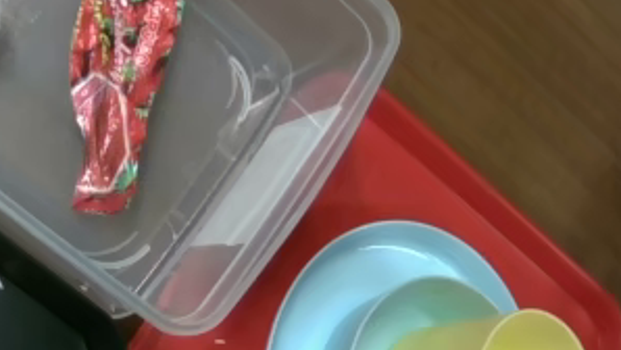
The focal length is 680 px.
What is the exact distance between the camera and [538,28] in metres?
0.54

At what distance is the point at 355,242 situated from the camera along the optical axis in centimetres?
39.6

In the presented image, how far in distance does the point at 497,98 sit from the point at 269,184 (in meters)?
0.25

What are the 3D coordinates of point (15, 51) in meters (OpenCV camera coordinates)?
(-0.151, -0.064, 0.328)

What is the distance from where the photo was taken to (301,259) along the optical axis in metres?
0.39

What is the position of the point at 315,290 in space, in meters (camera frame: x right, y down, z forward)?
(0.002, 0.064, 0.382)

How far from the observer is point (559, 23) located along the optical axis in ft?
1.80

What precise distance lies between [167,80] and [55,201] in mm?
92

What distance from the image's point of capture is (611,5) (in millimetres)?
564

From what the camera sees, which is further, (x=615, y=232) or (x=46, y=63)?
(x=615, y=232)

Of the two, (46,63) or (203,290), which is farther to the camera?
(46,63)

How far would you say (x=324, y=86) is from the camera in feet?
1.14

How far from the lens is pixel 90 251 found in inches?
12.89

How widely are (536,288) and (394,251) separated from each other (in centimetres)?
12.1

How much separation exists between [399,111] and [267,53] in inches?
3.70

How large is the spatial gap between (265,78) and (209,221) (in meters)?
0.10

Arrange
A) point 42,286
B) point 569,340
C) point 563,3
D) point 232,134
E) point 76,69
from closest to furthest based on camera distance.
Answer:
point 42,286 < point 76,69 < point 569,340 < point 232,134 < point 563,3

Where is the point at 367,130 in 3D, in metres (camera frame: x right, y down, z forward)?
(0.034, -0.028, 0.430)

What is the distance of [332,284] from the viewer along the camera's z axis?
0.39 m

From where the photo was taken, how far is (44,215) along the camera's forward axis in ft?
1.05

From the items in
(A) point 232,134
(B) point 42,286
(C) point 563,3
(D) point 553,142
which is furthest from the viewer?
(C) point 563,3

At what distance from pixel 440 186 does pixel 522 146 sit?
0.09 metres

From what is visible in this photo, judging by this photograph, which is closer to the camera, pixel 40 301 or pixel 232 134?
pixel 40 301
